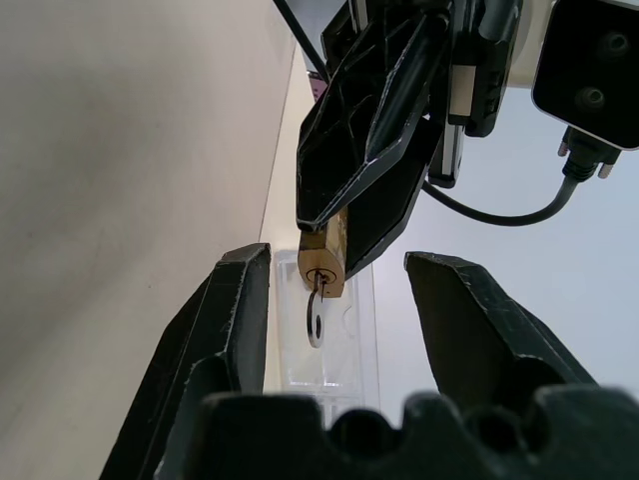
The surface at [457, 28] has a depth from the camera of 11 centimeters.
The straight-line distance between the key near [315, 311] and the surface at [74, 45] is 18 centimeters.
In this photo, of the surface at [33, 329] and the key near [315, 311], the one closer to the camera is the key near [315, 311].
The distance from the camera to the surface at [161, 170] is 24 centimeters.
